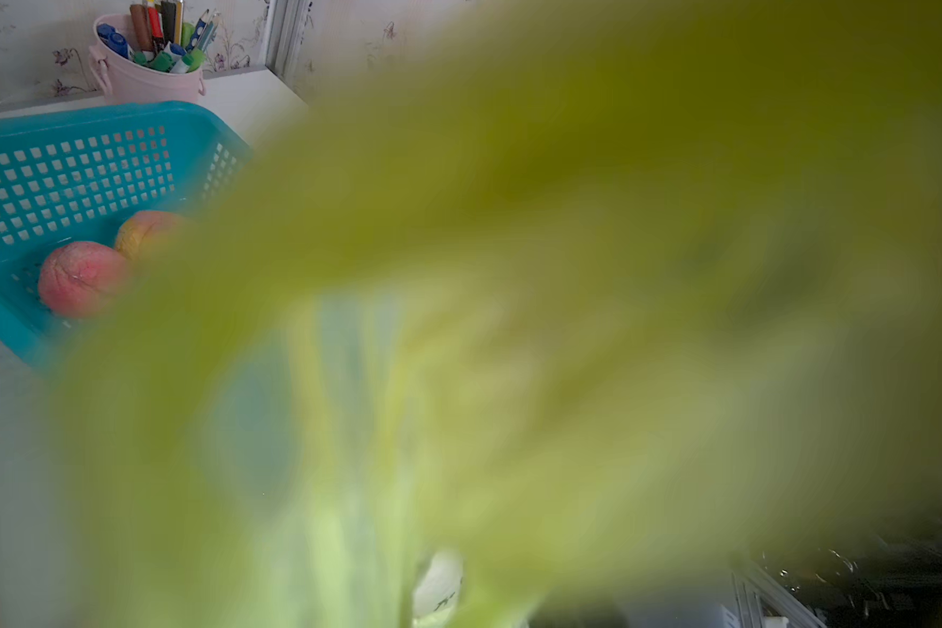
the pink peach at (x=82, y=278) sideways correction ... 12.3 in left
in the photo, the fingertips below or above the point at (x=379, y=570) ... above
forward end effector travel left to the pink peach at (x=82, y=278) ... 8.6 in
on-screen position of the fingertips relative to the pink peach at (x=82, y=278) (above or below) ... below
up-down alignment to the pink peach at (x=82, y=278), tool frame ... 1.3 in down
